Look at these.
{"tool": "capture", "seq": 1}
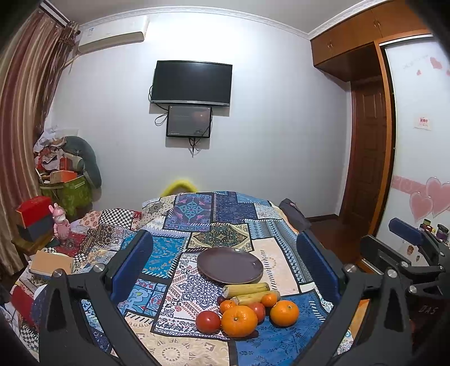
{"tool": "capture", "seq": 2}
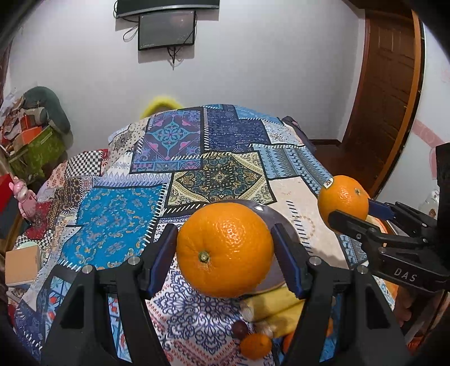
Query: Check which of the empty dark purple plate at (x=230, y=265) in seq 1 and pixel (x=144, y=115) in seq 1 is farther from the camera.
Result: pixel (x=144, y=115) in seq 1
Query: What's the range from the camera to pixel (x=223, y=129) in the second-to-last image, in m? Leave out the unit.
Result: 1.6
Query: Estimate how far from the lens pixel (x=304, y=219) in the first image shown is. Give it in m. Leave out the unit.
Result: 1.7
